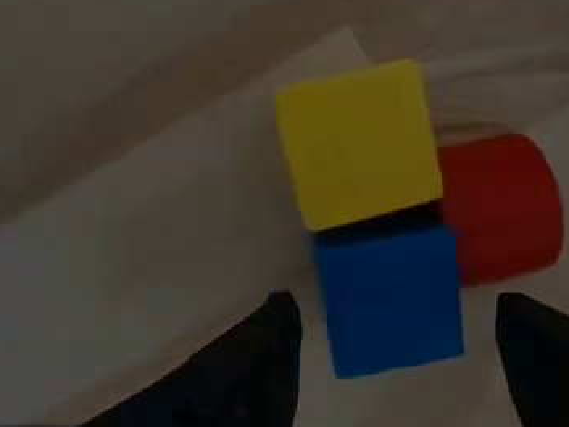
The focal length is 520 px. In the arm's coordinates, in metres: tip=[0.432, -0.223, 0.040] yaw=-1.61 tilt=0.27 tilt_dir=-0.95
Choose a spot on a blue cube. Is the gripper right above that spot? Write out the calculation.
Blue cube: pixel (387, 298)
Spot straight below the gripper: (401, 309)
Gap right in the image ≈ -0.002 m
Gap up in the image ≈ 0.002 m
Image right, in the arm's axes = (cos(yaw), sin(yaw)) = (cos(-1.61), sin(-1.61)) = (-0.039, -0.999)
Image up, in the arm's axes = (-sin(yaw), cos(yaw)) = (0.999, -0.039)
Move = gap right * image right + gap up * image up = -0.002 * (-0.039, -0.999) + 0.002 * (0.999, -0.039) = (0.002, 0.002) m
New position = tip + move = (0.432, -0.223) + (0.002, 0.002) = (0.434, -0.221) m
Distance to move = sqrt(0.002^2 + 0.002^2) = 0.003 m
Lined up (within 0.02 m)? 0.003 < 0.02, so yes
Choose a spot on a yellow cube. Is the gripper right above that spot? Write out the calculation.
Yellow cube: pixel (357, 144)
Spot straight below the gripper: (401, 309)
Gap right in the image ≈ -0.009 m
Gap up in the image ≈ 0.035 m
Image right, in the arm's axes = (cos(yaw), sin(yaw)) = (cos(-1.61), sin(-1.61)) = (-0.039, -0.999)
Image up, in the arm's axes = (-sin(yaw), cos(yaw)) = (0.999, -0.039)
Move = gap right * image right + gap up * image up = -0.009 * (-0.039, -0.999) + 0.035 * (0.999, -0.039) = (0.035, 0.008) m
New position = tip + move = (0.432, -0.223) + (0.035, 0.008) = (0.467, -0.215) m
Distance to move = sqrt(0.035^2 + 0.008^2) = 0.036 m
Lined up (within 0.02 m)? 0.036 >= 0.02, so no
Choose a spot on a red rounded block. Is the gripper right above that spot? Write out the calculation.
Red rounded block: pixel (506, 210)
Spot straight below the gripper: (401, 309)
Gap right in the image ≈ 0.028 m
Gap up in the image ≈ 0.019 m
Image right, in the arm's axes = (cos(yaw), sin(yaw)) = (cos(-1.61), sin(-1.61)) = (-0.039, -0.999)
Image up, in the arm's axes = (-sin(yaw), cos(yaw)) = (0.999, -0.039)
Move = gap right * image right + gap up * image up = 0.028 * (-0.039, -0.999) + 0.019 * (0.999, -0.039) = (0.018, -0.029) m
New position = tip + move = (0.432, -0.223) + (0.018, -0.029) = (0.450, -0.252) m
Distance to move = sqrt(0.018^2 + (-0.029)^2) = 0.034 m
Lined up (within 0.02 m)? 0.034 >= 0.02, so no
